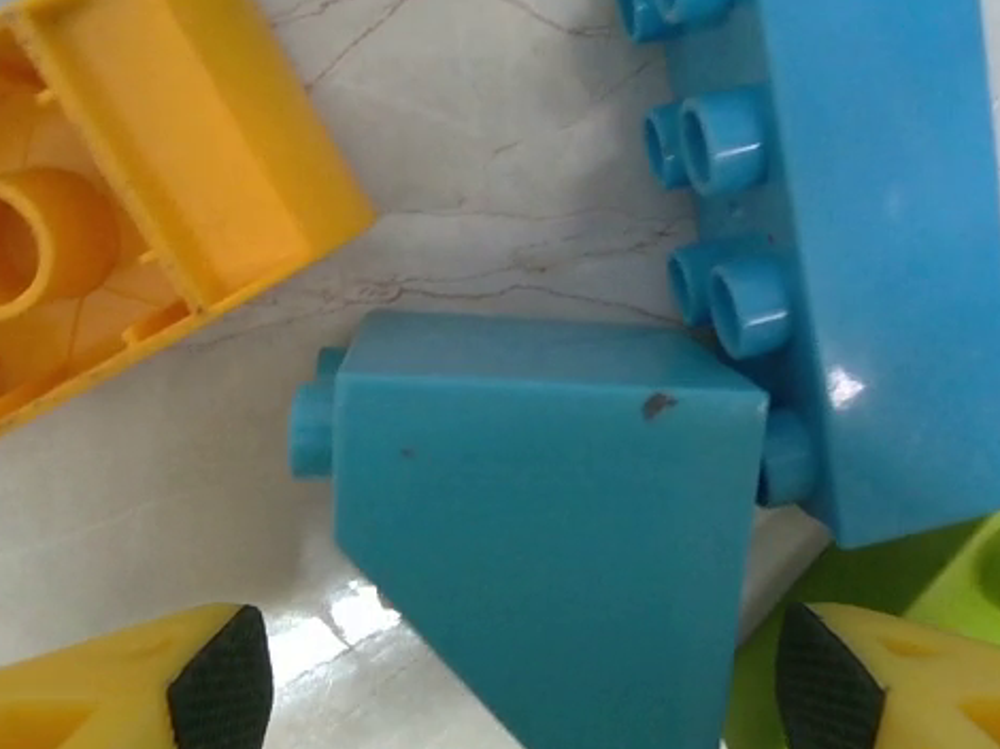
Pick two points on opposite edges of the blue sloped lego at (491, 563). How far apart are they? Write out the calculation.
Physical span ≈ 3.8 cm
Edge pixels: (337, 543), (740, 596)
Span in pixels = √((740 - 337)² + (596 - 543)²) = 406 px
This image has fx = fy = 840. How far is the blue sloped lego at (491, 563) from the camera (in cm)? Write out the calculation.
Depth = focal length · physical span / span in pixels = 840 · 3.8 / 406 = 7.9 cm
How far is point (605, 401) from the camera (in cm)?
7.3
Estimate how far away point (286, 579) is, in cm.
10.7
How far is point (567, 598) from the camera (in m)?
0.077
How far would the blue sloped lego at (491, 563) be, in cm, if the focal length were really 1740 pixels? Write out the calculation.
Depth = focal length · physical span / span in pixels = 1740 · 3.8 / 406 = 16.3 cm
